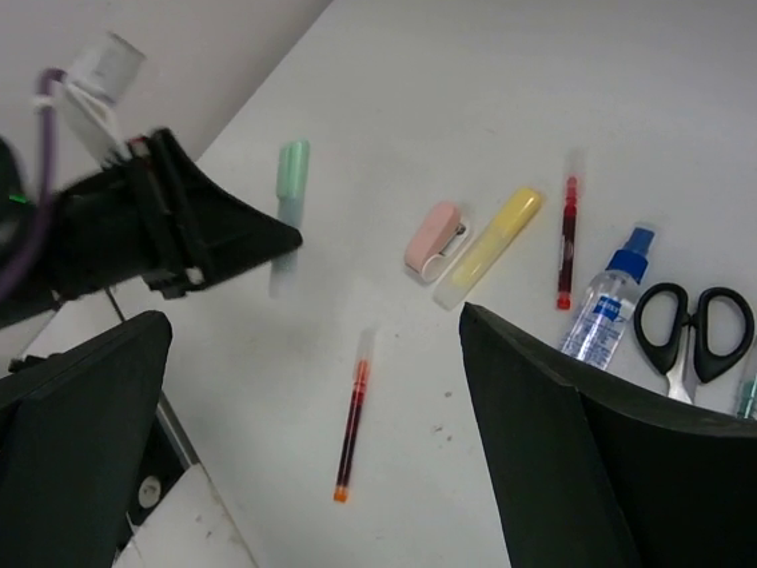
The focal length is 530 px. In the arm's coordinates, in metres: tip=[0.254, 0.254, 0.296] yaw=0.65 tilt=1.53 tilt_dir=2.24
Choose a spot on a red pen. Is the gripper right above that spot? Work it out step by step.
Red pen: at (574, 159)
Where the gripper would land: (546, 498)
Offset right in the image ≈ 0.088 m
Offset up in the image ≈ 0.248 m
Image right, in the arm's axes = (cos(yaw), sin(yaw)) = (cos(0.65), sin(0.65)) = (0.796, 0.605)
Image up, in the arm's axes = (-sin(yaw), cos(yaw)) = (-0.605, 0.796)
Move = offset right × image right + offset up × image up = 0.088 × (0.796, 0.605) + 0.248 × (-0.605, 0.796) = (-0.080, 0.251) m
New position = tip + move = (0.254, 0.254) + (-0.080, 0.251) = (0.174, 0.505) m
Length of the move = √((-0.080)² + 0.251²) = 0.263 m
Lined up (within 0.02 m)? 0.263 ≥ 0.02, so no
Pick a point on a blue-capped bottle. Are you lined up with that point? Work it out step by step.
Blue-capped bottle: at (606, 308)
Where the gripper would land: (546, 498)
Offset right in the image ≈ 0.072 m
Offset up in the image ≈ 0.100 m
Image right, in the arm's axes = (cos(yaw), sin(yaw)) = (cos(0.65), sin(0.65)) = (0.796, 0.605)
Image up, in the arm's axes = (-sin(yaw), cos(yaw)) = (-0.605, 0.796)
Move = offset right × image right + offset up × image up = 0.072 × (0.796, 0.605) + 0.100 × (-0.605, 0.796) = (-0.003, 0.123) m
New position = tip + move = (0.254, 0.254) + (-0.003, 0.123) = (0.251, 0.377) m
Length of the move = √((-0.003)² + 0.123²) = 0.123 m
Lined up (within 0.02 m)? 0.123 ≥ 0.02, so no
